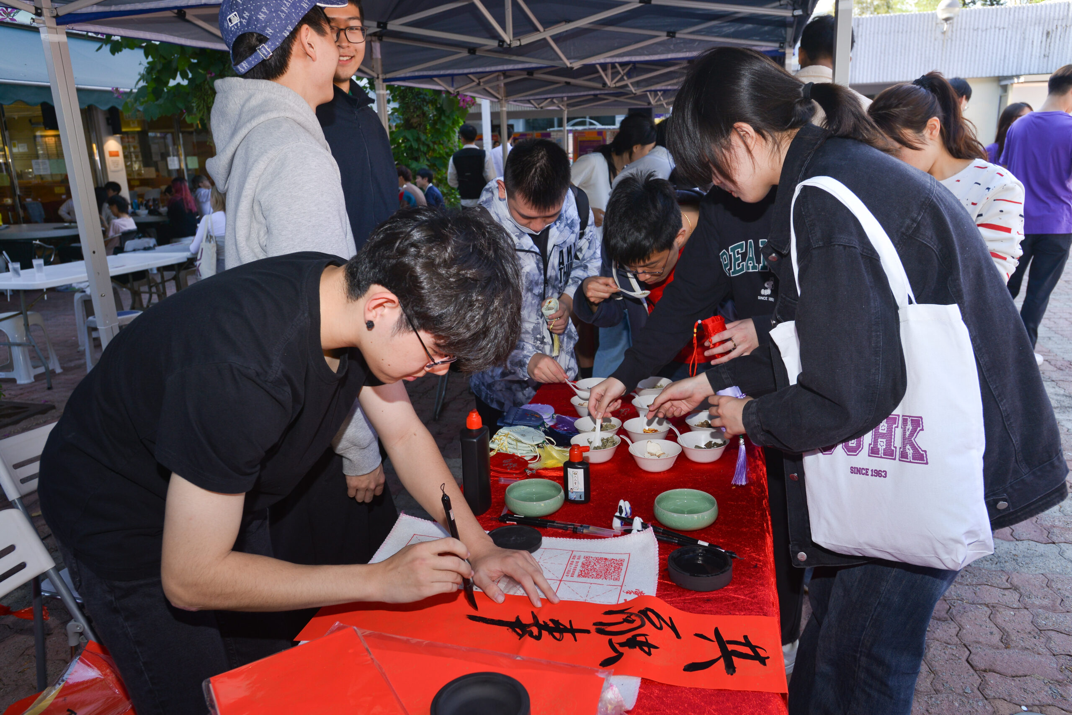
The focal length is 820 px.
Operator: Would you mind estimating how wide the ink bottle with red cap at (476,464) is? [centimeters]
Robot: 5
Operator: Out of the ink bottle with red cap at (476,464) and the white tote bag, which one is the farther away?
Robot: ink bottle with red cap
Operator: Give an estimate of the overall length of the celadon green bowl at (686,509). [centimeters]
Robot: 11
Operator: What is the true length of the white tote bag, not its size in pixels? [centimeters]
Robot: 55
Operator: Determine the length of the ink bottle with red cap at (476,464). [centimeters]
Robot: 19
